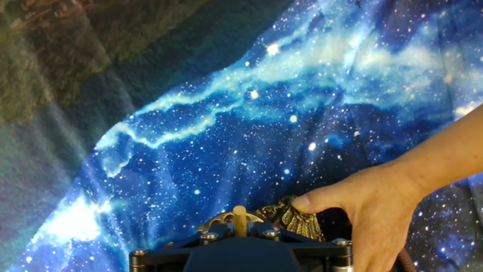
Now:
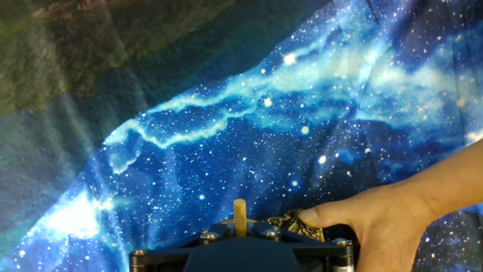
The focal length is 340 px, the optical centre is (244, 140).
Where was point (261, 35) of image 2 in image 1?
[242, 28]
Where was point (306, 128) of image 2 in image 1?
[294, 117]
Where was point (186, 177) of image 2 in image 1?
[179, 174]
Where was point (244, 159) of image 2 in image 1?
[235, 152]
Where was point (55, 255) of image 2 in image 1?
[61, 259]
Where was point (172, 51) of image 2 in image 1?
[154, 51]
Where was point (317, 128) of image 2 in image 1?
[305, 116]
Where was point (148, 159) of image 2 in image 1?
[140, 159]
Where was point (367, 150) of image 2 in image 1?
[356, 133]
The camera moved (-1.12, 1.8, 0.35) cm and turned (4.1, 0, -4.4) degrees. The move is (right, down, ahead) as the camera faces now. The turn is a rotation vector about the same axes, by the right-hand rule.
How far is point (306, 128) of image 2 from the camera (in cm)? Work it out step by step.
Same point in image 1: (294, 117)
Lens distortion: small
Corrected for the turn = (294, 117) rotated by (-4.1, 0, 4.4) degrees = (295, 145)
Parallax in y = 145 − 128 = 17 px
Pixels from centre = 145 − 140 = 5 px
Depth = (focal length × move down − pixels from centre × move ahead) / parallax = (340 × 1.8 − 5 × 0.35) / 17 = (612 − 1.75) / 17 = 610.25 / 17 = 35.9 cm
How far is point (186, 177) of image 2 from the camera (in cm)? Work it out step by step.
Same point in image 1: (179, 174)
Lens distortion: small
Corrected for the turn = (179, 174) rotated by (-4.1, 0, 4.4) degrees = (175, 194)
Parallax in y = 194 − 177 = 17 px
Pixels from centre = 194 − 140 = 54 px
Depth = (focal length × move down − pixels from centre × move ahead) / parallax = (340 × 1.8 − 54 × 0.35) / 17 = (612 − 18.9) / 17 = 593.1 / 17 = 34.9 cm
